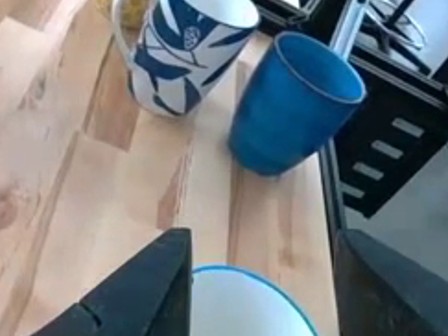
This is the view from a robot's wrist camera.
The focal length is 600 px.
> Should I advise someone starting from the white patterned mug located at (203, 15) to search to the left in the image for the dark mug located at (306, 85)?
no
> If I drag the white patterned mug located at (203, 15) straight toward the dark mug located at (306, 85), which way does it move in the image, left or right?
right
